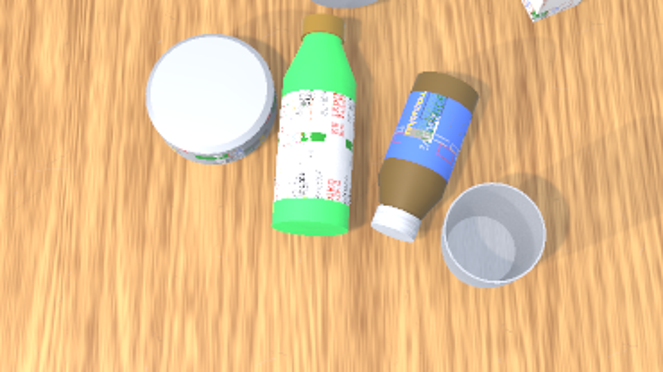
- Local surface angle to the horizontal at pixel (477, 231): 0 degrees
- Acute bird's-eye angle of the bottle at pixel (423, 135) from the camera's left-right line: 68 degrees
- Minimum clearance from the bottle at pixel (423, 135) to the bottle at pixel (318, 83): 1.4 centimetres
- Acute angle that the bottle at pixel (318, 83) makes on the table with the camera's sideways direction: 87 degrees
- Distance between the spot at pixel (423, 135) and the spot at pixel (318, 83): 7.6 centimetres
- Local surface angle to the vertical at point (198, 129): 90 degrees
